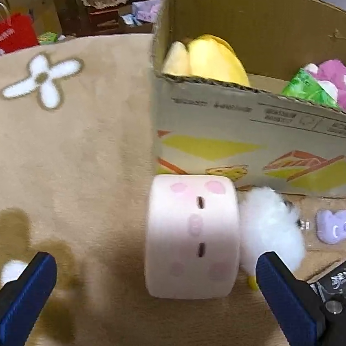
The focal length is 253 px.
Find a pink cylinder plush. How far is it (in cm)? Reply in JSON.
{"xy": [193, 240], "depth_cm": 12.7}
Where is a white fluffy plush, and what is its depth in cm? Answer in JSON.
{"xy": [273, 232], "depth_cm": 13.2}
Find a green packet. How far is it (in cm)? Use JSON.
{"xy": [309, 91], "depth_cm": 14.6}
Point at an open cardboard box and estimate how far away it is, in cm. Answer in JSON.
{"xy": [279, 158], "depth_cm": 14.0}
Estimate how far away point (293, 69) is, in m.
0.221
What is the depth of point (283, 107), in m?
0.097
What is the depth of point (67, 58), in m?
0.249
